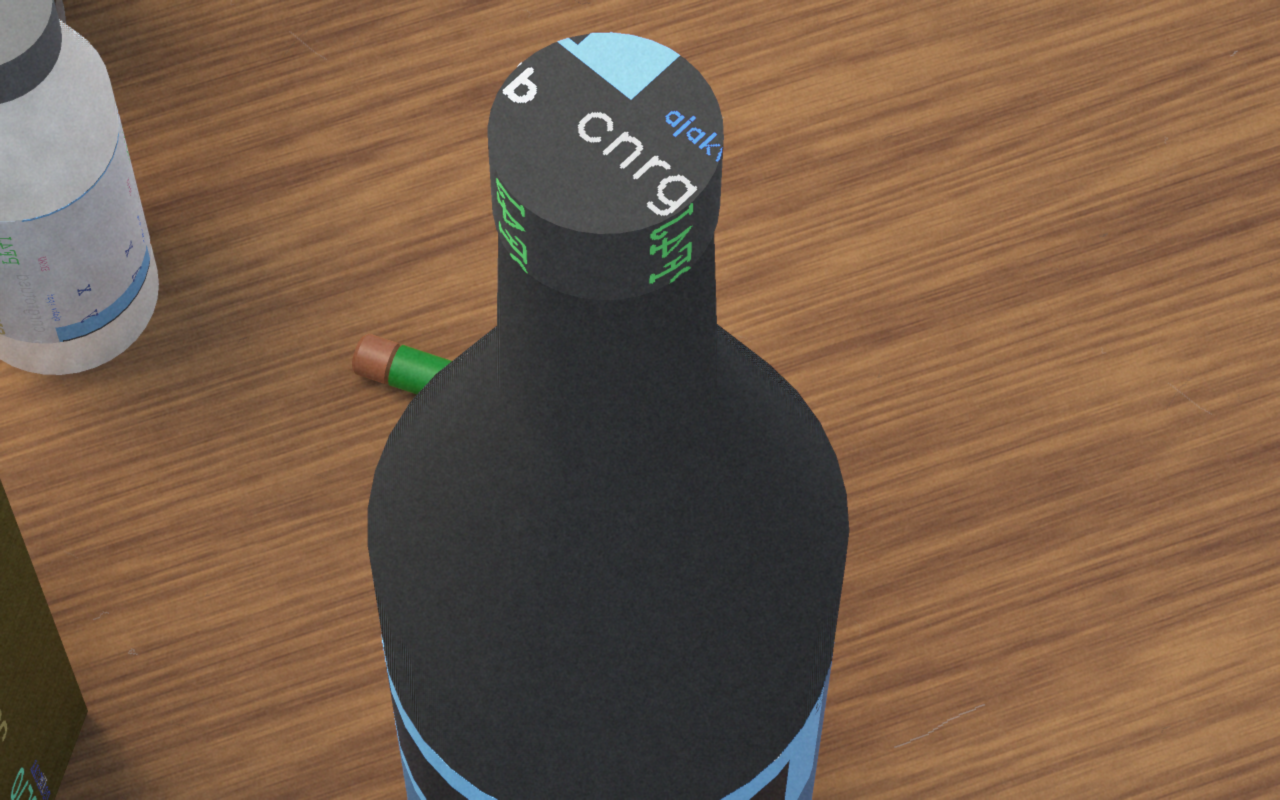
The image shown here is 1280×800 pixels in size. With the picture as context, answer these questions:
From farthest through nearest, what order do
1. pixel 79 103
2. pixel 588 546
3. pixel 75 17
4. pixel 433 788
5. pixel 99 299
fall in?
pixel 75 17 → pixel 99 299 → pixel 79 103 → pixel 433 788 → pixel 588 546

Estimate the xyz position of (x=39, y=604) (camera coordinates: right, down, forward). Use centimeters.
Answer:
(-11.8, 4.0, 65.1)

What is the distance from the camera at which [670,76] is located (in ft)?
1.393

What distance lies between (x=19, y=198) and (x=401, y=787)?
146mm

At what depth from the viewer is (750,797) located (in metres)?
0.548

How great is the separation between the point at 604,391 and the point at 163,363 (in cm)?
31.2

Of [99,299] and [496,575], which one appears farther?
[99,299]

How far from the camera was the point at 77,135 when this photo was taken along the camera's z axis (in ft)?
2.213

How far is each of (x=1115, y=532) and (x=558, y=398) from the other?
0.297m

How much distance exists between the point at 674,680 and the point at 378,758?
0.215 meters

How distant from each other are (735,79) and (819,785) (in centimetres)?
17.7

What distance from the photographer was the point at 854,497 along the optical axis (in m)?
0.731

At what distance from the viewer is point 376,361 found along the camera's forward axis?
736mm

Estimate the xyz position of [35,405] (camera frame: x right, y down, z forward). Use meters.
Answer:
(-0.135, 0.001, 0.741)

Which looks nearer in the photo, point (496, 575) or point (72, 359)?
point (496, 575)

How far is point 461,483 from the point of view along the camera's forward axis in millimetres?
489

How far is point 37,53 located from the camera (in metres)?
0.652

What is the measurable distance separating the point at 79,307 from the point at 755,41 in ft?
0.575

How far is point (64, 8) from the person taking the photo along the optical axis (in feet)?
2.590

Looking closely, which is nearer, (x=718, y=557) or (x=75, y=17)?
(x=718, y=557)

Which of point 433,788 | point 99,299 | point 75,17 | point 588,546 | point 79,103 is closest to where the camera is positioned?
point 588,546

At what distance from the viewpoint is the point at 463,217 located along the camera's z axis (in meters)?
0.764

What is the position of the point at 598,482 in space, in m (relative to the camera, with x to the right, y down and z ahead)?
(-0.006, 0.012, 0.472)
